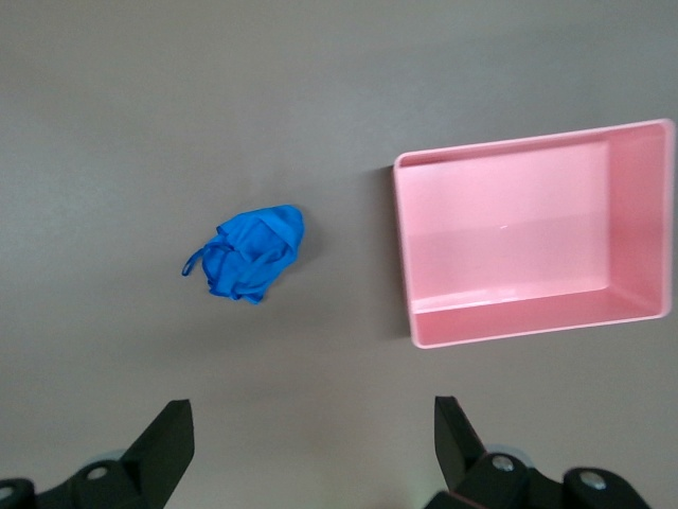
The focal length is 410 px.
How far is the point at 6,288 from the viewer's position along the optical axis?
23.83 inches

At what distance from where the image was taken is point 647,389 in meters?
0.645

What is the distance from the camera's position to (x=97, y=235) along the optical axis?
591mm

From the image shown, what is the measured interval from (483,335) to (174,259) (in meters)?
0.449

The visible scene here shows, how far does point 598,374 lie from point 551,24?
51.8cm

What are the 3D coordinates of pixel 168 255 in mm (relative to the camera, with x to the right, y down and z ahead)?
(-253, -2, 598)

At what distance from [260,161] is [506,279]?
0.398 meters

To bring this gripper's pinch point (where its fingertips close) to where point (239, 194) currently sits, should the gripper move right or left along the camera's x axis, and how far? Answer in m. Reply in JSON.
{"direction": "left", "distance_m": 0.133}

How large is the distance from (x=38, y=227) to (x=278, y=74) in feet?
1.341

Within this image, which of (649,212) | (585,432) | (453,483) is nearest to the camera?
(453,483)

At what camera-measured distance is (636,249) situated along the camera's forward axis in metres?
0.557

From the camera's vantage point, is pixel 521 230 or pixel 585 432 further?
pixel 585 432

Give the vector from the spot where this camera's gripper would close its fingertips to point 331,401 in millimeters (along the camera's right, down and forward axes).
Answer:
(-6, 169, 482)

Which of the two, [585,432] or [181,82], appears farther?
[585,432]

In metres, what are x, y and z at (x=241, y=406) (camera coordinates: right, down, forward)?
(-0.159, 0.238, 0.647)

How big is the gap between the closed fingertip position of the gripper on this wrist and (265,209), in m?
0.438

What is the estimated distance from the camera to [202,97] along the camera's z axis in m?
0.553

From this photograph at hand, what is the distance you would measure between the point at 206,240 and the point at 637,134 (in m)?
0.594

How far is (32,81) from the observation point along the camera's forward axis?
1.796ft

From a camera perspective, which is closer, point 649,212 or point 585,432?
point 649,212

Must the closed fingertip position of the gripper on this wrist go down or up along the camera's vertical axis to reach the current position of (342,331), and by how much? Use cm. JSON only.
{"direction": "down", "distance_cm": 5.4}

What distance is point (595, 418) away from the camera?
2.147 feet

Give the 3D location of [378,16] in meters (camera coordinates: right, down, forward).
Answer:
(0.048, -0.314, 0.533)

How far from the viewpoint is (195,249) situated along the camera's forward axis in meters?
0.596

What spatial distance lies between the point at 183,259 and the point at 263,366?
0.202 meters

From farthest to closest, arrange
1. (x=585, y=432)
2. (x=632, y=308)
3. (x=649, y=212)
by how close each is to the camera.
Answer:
(x=585, y=432) → (x=632, y=308) → (x=649, y=212)

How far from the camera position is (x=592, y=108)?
55.7 cm
